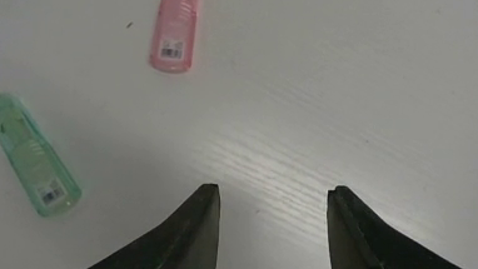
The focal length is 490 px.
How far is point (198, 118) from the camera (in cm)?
33.1
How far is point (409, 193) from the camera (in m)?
0.340
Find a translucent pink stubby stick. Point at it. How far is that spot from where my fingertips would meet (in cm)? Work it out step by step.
Where the fingertips would meet: at (272, 196), depth ~ 14.9 cm
Translucent pink stubby stick: at (179, 9), depth ~ 32.9 cm
Ahead = object depth - fingertip depth = 32.9 - 14.9 = 18.0 cm
Right of the fingertips ~ -6.6 cm
Down from the fingertips ~ -9.9 cm
Distance = sqrt(ahead**2 + right**2 + down**2) = sqrt(18.0**2 + (-6.6)**2 + (-9.9)**2) = 21.6 cm
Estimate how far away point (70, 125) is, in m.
0.321
